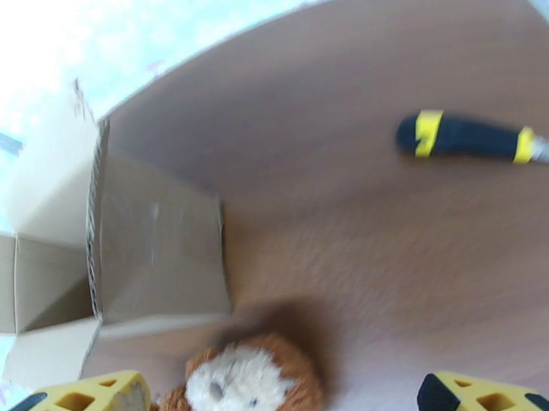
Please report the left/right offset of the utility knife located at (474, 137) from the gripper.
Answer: 16.8 cm to the right
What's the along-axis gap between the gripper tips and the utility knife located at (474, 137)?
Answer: About 19.8 cm
